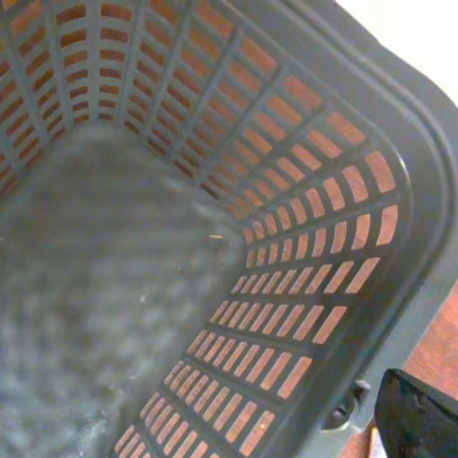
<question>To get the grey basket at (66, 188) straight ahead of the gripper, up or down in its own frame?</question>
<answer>You'd move down.</answer>
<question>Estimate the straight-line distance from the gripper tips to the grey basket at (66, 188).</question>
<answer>Estimated at 37.4 cm.</answer>
